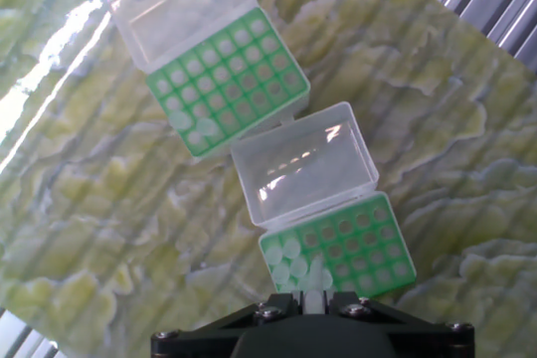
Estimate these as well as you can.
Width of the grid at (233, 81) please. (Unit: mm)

The grid at (233, 81): about 85 millimeters.

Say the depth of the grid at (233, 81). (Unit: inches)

Close to 15.7 inches.

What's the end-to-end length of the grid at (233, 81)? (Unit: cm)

Probably 12.2 centimeters.

